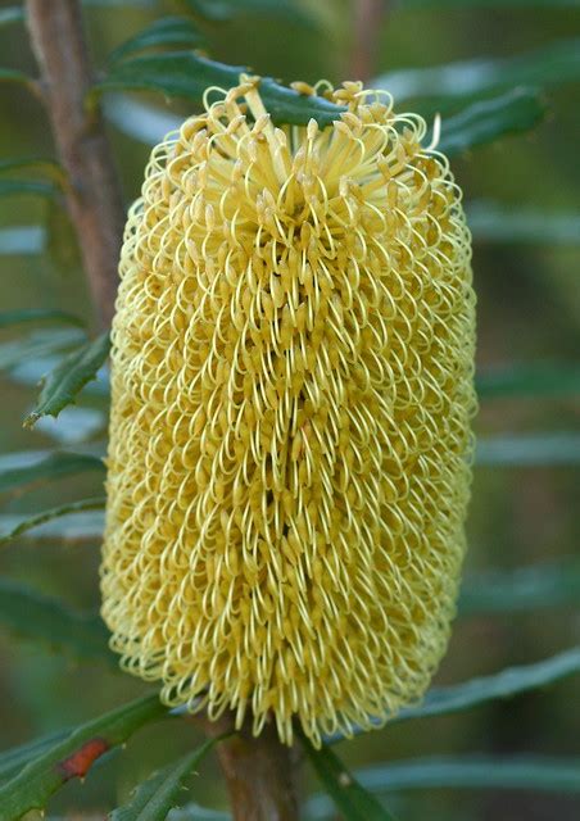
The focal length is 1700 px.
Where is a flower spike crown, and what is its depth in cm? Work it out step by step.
Pixel: (291, 414)
Opposite edges: (281, 738), (307, 86)
Size in pixels = sqrt((307 - 281)^2 + (738 - 86)^2) = 653 px
True size ≈ 13.7 cm
Depth = focal length * true size / size in pixels = 1700 * 13.7 / 653 = 35.7 cm
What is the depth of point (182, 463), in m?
0.359
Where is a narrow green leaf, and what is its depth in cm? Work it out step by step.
Pixel: (207, 75)
Opposite edges: (114, 67), (343, 110)
Size in pixels = sqrt((343 - 114)^2 + (110 - 67)^2) = 233 px
True size ≈ 5.2 cm
Depth = focal length * true size / size in pixels = 1700 * 5.2 / 233 = 37.9 cm
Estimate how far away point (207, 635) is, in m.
0.370
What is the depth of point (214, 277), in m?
0.345
